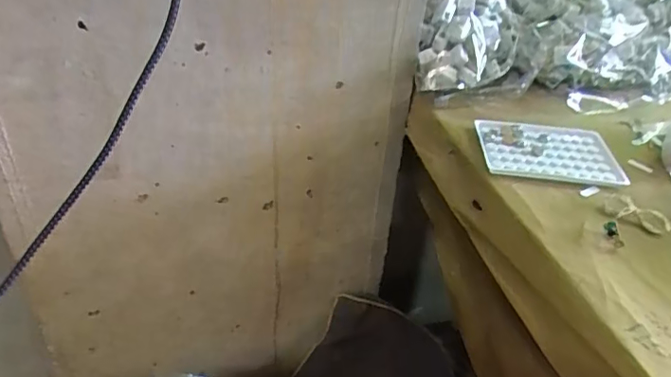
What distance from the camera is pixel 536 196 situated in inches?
19.32

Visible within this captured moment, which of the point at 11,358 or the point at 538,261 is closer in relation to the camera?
the point at 538,261

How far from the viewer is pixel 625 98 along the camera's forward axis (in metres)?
0.677

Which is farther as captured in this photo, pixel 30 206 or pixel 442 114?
pixel 442 114

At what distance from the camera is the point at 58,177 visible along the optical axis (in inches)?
21.31

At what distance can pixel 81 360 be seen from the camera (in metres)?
0.709

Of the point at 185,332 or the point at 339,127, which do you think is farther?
the point at 185,332

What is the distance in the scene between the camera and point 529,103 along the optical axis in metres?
0.657

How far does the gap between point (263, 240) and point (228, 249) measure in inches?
1.79

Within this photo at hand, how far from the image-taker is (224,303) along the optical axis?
725mm

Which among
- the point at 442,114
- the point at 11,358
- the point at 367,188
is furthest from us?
the point at 11,358

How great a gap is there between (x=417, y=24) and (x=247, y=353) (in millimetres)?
521

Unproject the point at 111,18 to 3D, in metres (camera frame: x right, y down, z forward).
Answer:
(-0.181, -0.137, 0.430)

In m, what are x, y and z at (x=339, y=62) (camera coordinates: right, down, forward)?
(0.005, -0.143, 0.608)

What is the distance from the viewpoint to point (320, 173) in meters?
0.664

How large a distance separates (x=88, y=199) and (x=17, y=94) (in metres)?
0.135

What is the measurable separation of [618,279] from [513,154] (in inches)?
7.13

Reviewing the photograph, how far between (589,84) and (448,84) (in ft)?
0.681

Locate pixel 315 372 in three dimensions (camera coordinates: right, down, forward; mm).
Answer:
(-31, 276, 800)

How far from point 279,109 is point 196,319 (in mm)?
319

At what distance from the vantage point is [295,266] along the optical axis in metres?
0.734

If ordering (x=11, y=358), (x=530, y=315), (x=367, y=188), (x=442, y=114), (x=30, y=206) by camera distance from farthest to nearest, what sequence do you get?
(x=11, y=358)
(x=367, y=188)
(x=442, y=114)
(x=30, y=206)
(x=530, y=315)

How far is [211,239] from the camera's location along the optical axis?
2.145ft
